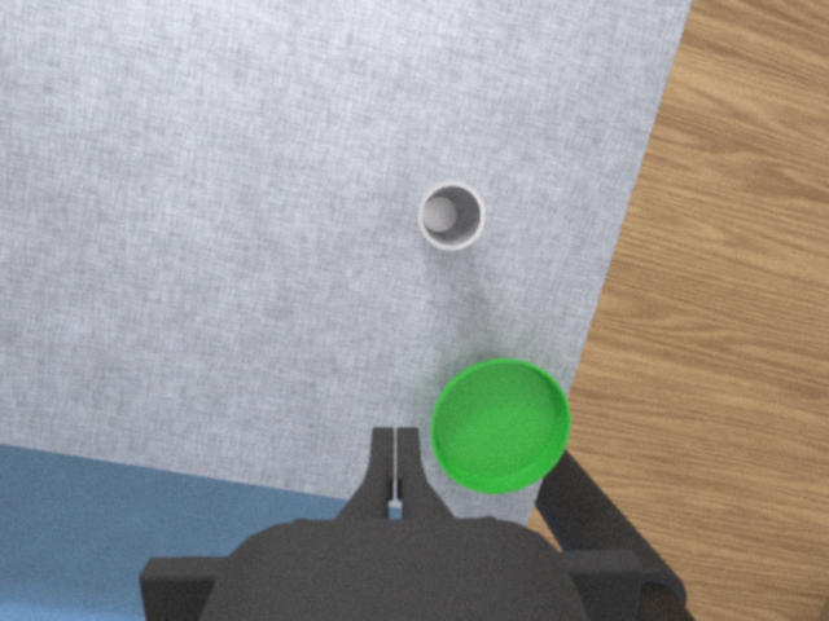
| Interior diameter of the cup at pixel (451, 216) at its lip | 45 mm |
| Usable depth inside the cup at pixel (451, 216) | 55 mm |
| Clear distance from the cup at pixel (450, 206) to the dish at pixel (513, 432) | 112 mm |
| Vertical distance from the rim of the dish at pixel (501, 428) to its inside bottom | 17 mm |
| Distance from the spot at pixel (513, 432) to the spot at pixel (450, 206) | 222 mm |
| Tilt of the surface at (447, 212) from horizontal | 1 deg |
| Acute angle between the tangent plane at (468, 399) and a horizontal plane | 0 deg |
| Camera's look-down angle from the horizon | 77 deg |
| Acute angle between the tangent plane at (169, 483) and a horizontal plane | 90 deg |
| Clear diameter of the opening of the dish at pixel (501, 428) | 126 mm |
